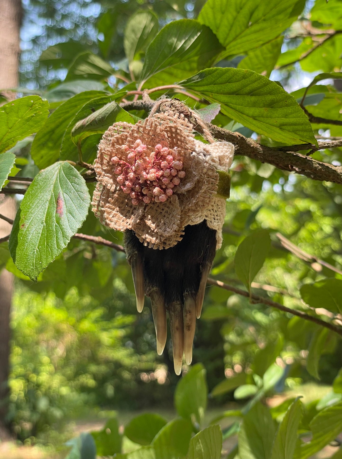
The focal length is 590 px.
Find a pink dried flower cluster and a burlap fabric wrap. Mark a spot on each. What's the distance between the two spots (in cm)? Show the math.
Pink dried flower cluster: pixel (148, 172), depth ~ 30.6 cm
Burlap fabric wrap: pixel (184, 194), depth ~ 30.9 cm
Gap across the image ~ 2.2 cm
Depth gap = 30.9 - 30.6 = 0.3 cm
Distance = sqrt(gap across the image**2 + depth gap**2) = sqrt(2.2**2 + 0.3**2) = 2.2 cm
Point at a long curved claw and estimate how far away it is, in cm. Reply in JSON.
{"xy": [188, 326], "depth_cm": 31.4}
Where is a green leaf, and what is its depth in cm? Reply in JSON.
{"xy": [253, 103], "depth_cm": 33.8}
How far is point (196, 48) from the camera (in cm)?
41.4
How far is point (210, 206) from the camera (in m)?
0.305
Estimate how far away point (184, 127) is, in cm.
30.6
